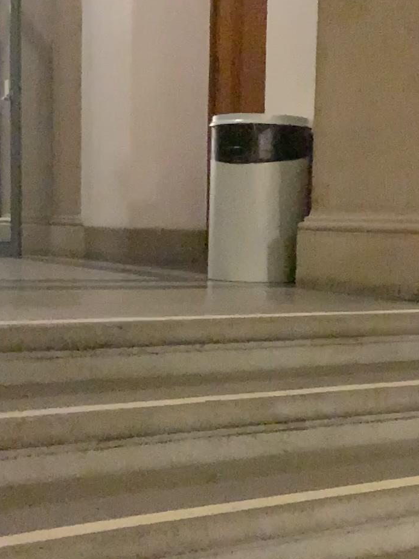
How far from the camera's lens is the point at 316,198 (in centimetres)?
383

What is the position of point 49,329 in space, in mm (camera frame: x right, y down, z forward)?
(-393, 124, 2383)

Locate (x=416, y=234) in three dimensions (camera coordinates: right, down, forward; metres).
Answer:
(0.71, -0.15, 3.29)

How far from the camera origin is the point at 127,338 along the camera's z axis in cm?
247

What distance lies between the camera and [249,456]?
2.16 m

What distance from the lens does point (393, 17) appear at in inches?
132

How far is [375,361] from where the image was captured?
268 cm

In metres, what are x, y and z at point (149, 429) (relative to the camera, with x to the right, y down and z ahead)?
(-0.14, 0.34, 2.17)

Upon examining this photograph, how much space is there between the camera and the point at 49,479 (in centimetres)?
190

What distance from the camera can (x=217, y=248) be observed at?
4.38 meters

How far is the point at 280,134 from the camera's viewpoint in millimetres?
4174

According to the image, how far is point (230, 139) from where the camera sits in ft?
14.2
